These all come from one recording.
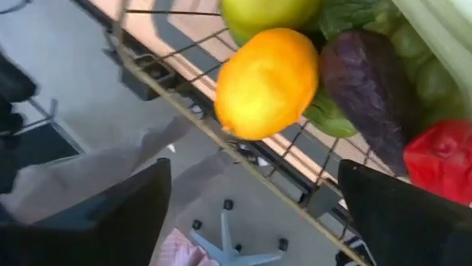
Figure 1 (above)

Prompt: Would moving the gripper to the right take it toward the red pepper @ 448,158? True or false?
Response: true

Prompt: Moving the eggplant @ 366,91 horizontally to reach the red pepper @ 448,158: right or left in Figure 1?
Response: right

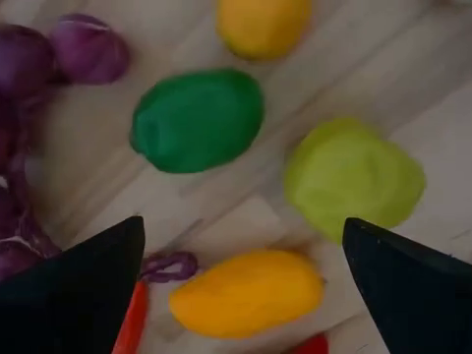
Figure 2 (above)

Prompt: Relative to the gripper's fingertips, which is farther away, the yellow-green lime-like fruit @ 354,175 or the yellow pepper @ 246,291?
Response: yellow pepper

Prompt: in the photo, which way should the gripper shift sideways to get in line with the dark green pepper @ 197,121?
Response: left

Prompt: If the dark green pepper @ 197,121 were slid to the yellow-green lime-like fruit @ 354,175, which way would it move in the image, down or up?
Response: down

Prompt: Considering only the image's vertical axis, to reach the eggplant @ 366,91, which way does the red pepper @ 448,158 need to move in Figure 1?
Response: up

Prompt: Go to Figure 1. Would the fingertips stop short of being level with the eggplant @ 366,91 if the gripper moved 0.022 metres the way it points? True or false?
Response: true

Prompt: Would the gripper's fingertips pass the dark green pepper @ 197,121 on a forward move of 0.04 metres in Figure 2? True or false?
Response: false

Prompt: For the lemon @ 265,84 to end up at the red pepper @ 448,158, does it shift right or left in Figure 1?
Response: right

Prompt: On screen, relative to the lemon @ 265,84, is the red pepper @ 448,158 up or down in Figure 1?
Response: down

